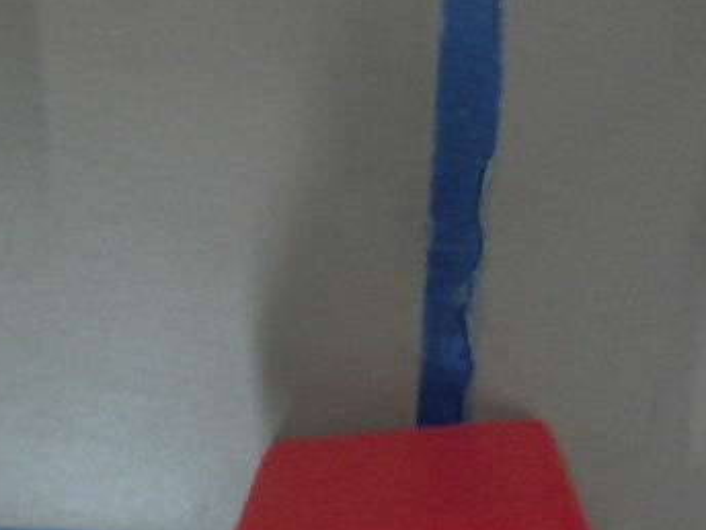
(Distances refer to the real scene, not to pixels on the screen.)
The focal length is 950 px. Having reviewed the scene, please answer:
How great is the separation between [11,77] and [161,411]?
0.060m

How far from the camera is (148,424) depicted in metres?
0.165

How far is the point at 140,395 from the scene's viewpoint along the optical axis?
0.537 ft

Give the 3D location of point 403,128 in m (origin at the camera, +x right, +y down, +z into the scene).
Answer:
(0.008, -0.021, 0.152)

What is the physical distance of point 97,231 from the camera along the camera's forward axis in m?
0.158

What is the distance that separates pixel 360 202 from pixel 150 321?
41 millimetres

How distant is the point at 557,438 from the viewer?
16.1cm

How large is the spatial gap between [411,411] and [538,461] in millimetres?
25

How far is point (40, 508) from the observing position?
169 millimetres

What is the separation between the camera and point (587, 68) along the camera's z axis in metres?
0.149

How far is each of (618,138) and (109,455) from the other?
101 millimetres

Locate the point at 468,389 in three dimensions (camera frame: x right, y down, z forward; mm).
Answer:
(20, 21, 160)

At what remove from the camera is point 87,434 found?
0.544 ft

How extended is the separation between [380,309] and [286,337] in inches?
0.66

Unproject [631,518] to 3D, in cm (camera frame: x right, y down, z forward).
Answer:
(4.8, 4.4, 16.3)

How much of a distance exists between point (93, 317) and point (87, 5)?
50mm

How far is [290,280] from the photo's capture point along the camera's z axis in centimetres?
15.8

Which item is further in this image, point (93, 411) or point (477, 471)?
point (93, 411)

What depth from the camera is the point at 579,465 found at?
16.2 centimetres
